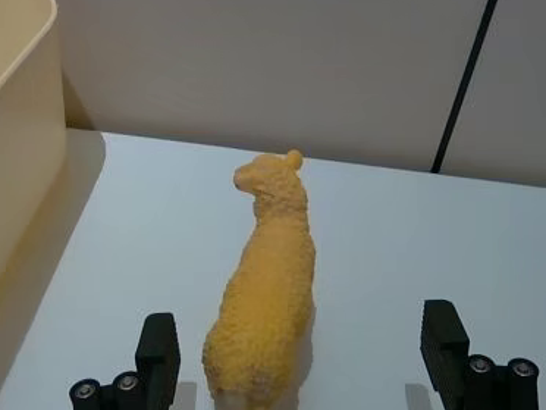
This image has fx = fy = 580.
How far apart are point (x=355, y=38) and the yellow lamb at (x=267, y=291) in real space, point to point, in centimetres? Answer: 14.6 cm
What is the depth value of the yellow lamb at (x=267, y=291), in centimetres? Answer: 17.1 cm
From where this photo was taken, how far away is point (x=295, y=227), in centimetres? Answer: 18.9 cm
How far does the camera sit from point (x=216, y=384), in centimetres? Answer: 16.3 cm
